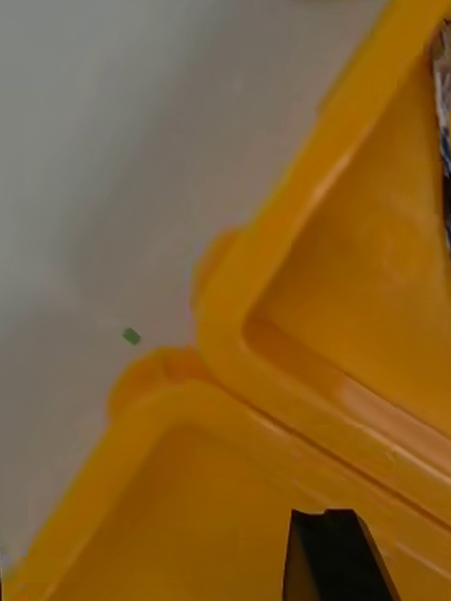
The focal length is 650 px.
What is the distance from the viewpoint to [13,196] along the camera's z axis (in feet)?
0.84

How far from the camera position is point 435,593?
1.062 feet

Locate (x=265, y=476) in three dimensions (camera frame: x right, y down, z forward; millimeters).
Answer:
(16, 75, 298)

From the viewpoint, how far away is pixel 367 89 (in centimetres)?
20.6

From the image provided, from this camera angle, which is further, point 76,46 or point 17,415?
point 17,415

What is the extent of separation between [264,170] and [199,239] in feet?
0.13

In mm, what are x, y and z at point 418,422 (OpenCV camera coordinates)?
(82, 51, 302)

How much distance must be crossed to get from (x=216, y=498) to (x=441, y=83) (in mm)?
200

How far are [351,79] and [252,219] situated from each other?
0.05 m

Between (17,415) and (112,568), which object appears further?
(112,568)

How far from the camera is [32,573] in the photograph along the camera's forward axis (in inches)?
8.73

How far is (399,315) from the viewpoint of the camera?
0.29 meters

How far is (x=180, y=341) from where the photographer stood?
28.1 centimetres

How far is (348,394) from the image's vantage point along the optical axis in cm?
26.4

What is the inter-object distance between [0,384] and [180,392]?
0.315 feet

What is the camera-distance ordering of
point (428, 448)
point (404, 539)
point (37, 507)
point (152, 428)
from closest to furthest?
point (152, 428), point (404, 539), point (428, 448), point (37, 507)

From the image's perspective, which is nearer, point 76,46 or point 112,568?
point 76,46

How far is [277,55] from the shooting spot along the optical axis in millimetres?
263

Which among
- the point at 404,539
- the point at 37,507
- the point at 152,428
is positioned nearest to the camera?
the point at 152,428

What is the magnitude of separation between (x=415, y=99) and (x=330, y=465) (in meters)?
0.15

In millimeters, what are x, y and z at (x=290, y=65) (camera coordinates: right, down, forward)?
(27, -98, 264)

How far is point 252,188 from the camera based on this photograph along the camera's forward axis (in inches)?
10.72

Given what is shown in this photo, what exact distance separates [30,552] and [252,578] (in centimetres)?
12.2
